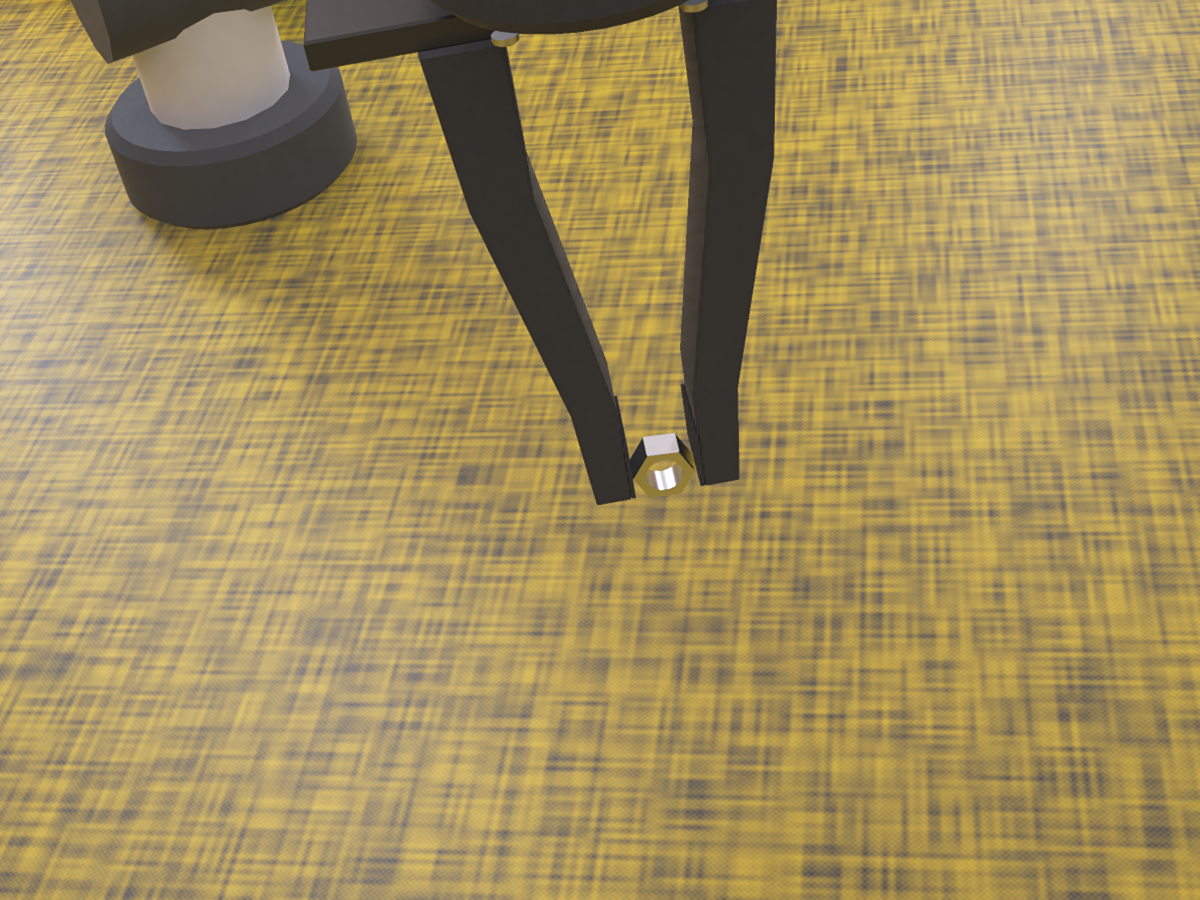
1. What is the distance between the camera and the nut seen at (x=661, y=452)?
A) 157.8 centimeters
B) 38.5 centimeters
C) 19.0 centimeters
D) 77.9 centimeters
B
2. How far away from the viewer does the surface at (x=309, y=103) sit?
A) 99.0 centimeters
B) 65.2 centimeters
B
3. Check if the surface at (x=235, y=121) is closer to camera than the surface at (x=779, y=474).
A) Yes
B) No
B
